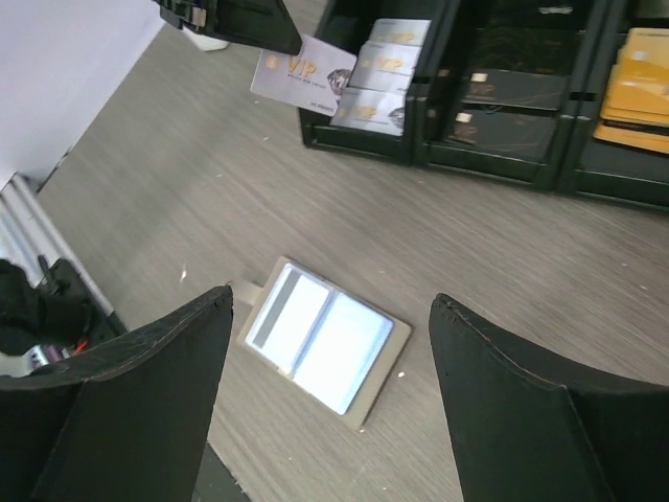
Query: Suppose someone pokes the long black compartmented tray at (500, 96) so it slides left in the picture; does it go away from the centre or toward the centre of the frame?
Result: Toward the centre
Query: Want the long black compartmented tray at (500, 96) farther from the image centre? Push it from which side, left or right?
Result: Left
